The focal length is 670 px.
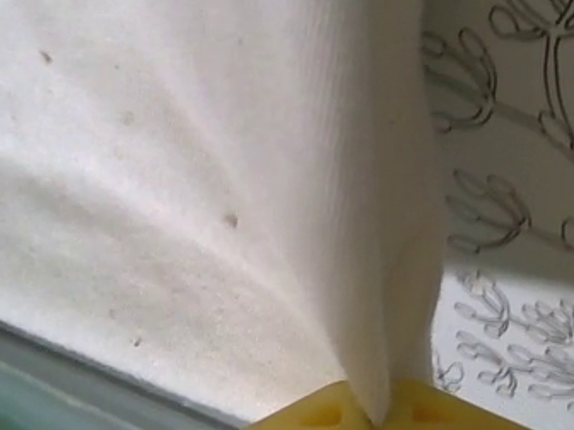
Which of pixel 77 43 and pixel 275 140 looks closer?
pixel 275 140

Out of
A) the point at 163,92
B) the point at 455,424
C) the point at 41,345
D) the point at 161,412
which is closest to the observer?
the point at 455,424

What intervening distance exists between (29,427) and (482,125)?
0.359m

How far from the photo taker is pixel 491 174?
0.315 ft

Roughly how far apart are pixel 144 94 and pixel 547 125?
0.253 ft

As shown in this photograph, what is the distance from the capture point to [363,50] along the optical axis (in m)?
0.085

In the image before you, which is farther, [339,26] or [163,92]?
[163,92]

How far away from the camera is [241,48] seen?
10.2cm

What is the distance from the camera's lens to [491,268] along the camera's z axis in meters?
0.108

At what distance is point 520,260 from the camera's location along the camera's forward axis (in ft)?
0.337

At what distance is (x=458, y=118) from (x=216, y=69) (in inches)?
1.61

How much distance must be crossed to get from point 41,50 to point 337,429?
104 mm

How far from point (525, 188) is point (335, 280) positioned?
31 mm

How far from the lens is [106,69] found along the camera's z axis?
0.133 m

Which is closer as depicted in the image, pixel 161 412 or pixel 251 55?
pixel 251 55

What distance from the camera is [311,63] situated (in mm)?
89

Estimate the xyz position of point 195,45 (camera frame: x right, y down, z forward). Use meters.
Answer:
(-0.015, -0.028, 0.111)

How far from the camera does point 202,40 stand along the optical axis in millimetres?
109

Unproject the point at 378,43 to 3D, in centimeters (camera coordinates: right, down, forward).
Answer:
(1.2, -2.3, 8.6)

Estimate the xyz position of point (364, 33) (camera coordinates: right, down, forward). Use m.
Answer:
(0.010, -0.024, 0.085)

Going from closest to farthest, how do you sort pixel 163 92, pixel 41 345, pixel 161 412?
1. pixel 163 92
2. pixel 161 412
3. pixel 41 345

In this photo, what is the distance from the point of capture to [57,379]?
0.300 m
